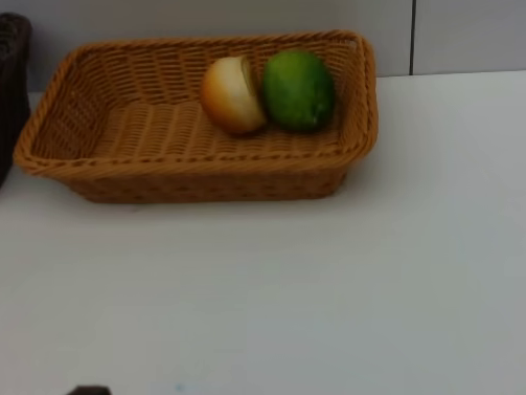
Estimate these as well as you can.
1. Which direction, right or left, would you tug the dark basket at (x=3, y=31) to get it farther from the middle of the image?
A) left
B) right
A
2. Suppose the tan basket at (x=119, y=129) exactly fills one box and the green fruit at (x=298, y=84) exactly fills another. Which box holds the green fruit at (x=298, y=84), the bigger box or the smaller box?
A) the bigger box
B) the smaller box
B
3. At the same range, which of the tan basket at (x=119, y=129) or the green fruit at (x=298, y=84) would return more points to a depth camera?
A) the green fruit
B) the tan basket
B
